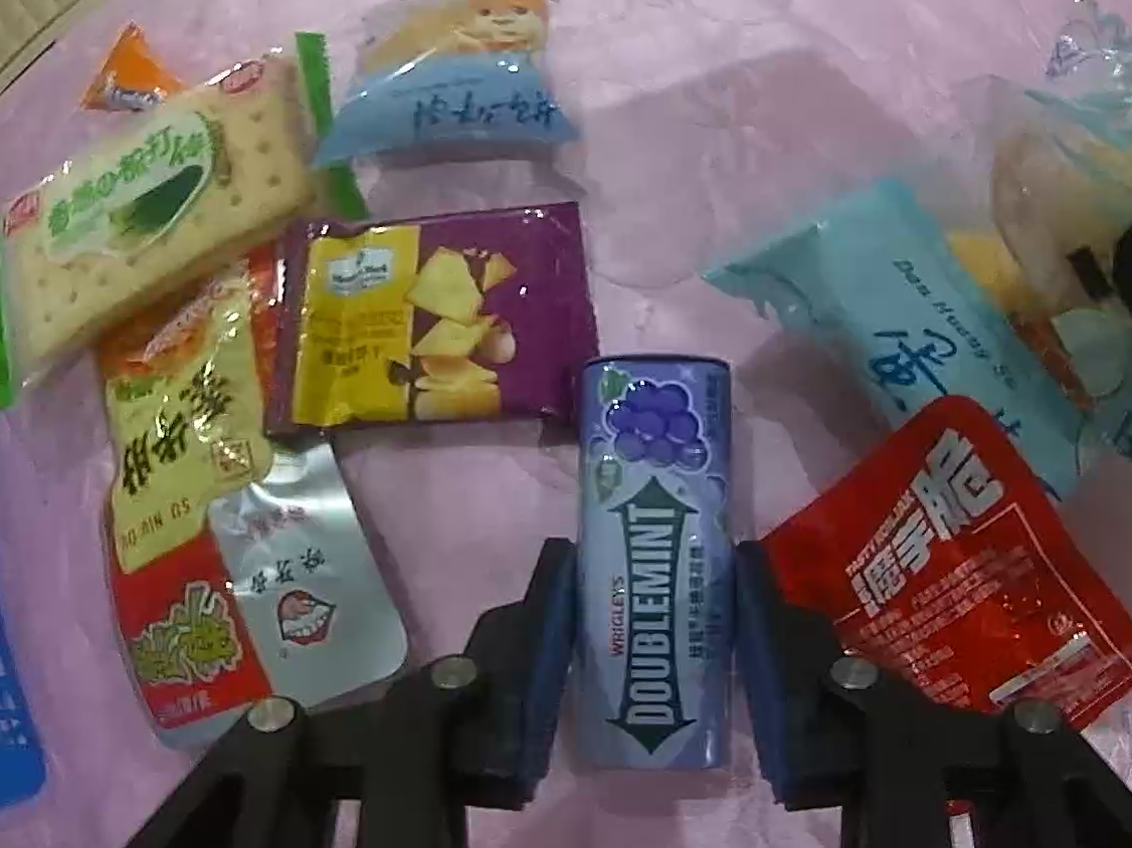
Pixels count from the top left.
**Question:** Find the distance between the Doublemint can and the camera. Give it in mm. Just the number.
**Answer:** 105

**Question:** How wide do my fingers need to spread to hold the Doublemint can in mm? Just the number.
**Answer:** 28

